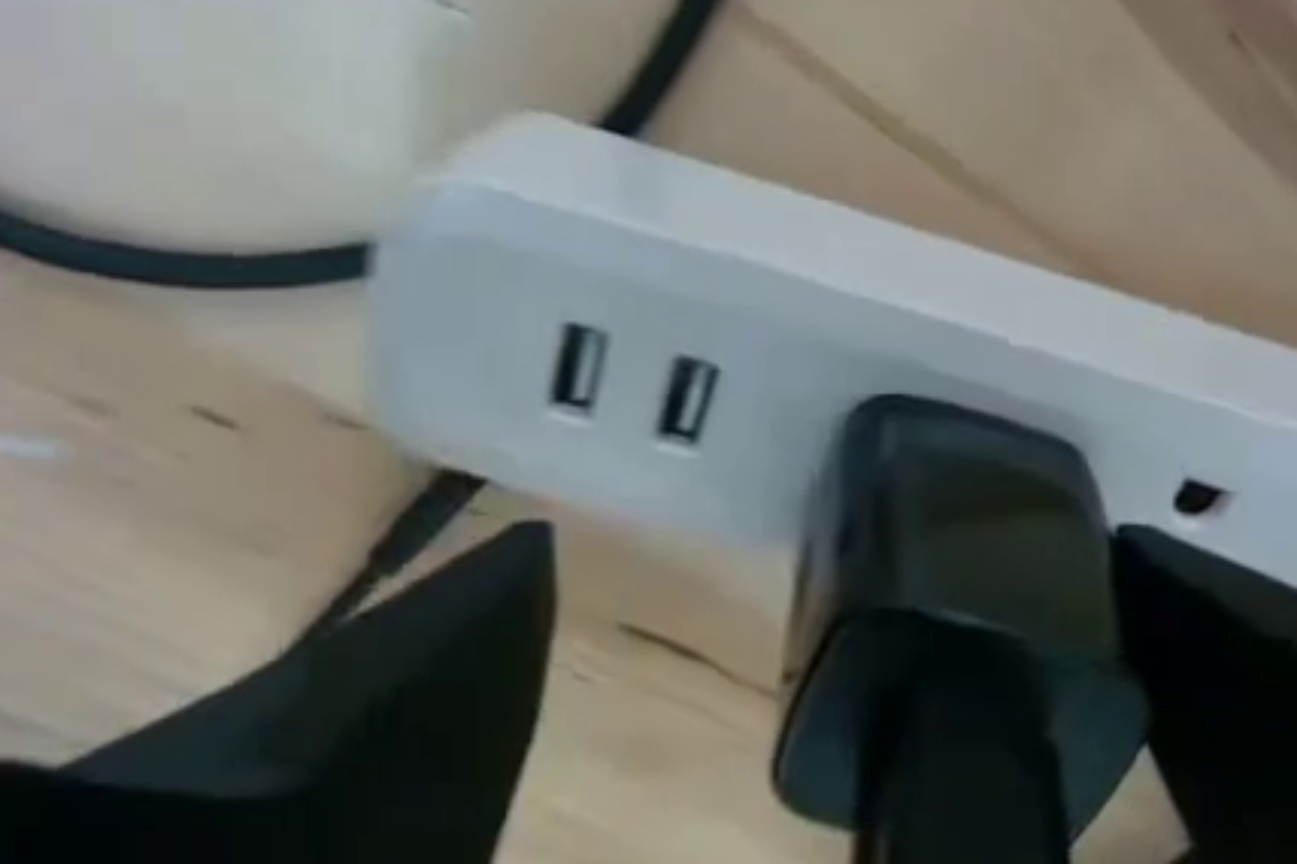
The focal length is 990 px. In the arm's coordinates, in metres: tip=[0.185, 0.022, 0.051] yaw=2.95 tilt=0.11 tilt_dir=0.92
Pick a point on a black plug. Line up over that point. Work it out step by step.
Black plug: at (965, 589)
Where the gripper would land: (858, 565)
Error right in the image ≈ 0.009 m
Error up in the image ≈ 0.012 m, after correcting for the viewing angle (in raw pixels, the point is below the landing spot)
Image right, in the arm's axes = (cos(yaw), sin(yaw)) = (cos(2.95), sin(2.95)) = (-0.982, 0.190)
Image up, in the arm's axes = (-sin(yaw), cos(yaw)) = (-0.190, -0.982)
Move = error right × image right + error up × image up = 0.009 × (-0.982, 0.190) + 0.012 × (-0.190, -0.982) = (-0.011, -0.010) m
Goal = tip + move = (0.185, 0.022) + (-0.011, -0.010) = (0.174, 0.012) m
Length of the move = √((-0.011)² + (-0.010)²) = 0.015 m
Lined up to begin with (within 0.02 m)? 0.015 < 0.02, so yes
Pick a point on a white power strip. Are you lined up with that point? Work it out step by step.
White power strip: at (1013, 380)
Where the gripper would land: (858, 565)
Error right in the image ≈ 0.018 m
Error up in the image ≈ 0.017 m
Image right, in the arm's axes = (cos(yaw), sin(yaw)) = (cos(2.95), sin(2.95)) = (-0.982, 0.190)
Image up, in the arm's axes = (-sin(yaw), cos(yaw)) = (-0.190, -0.982)
Move = error right × image right + error up × image up = 0.018 × (-0.982, 0.190) + 0.017 × (-0.190, -0.982) = (-0.021, -0.013) m
Goal = tip + move = (0.185, 0.022) + (-0.021, -0.013) = (0.164, 0.009) m
Length of the move = √((-0.021)² + (-0.013)²) = 0.025 m
Lined up (within 0.02 m)? 0.025 ≥ 0.02, so no
